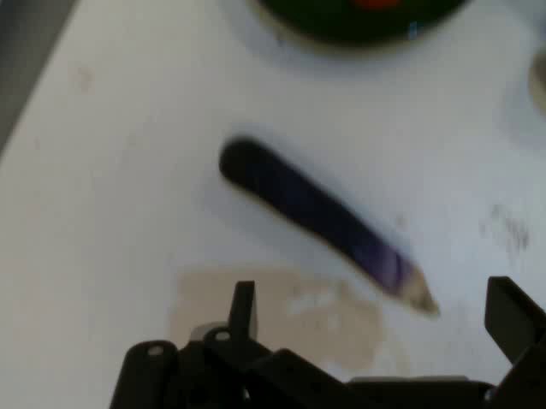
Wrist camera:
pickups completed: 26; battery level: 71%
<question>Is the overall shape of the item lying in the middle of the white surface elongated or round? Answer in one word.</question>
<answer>Elongated</answer>
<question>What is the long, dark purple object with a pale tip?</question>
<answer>An eggplant, possibly a toy</answer>
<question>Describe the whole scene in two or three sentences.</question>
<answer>A long, dark purple eggplant with a pale tip lies diagonally on a stained white surface. Black gripper fingers reach in from the bottom of the view, and a dark green object with a reddish spot is partly visible at the top. The picture is somewhat blurry.</answer>
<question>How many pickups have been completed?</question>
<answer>26 pickups have been completed.</answer>
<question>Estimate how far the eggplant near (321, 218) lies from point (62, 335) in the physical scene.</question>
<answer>Around 249 mm.</answer>
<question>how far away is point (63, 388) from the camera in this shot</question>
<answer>Around 448 mm.</answer>
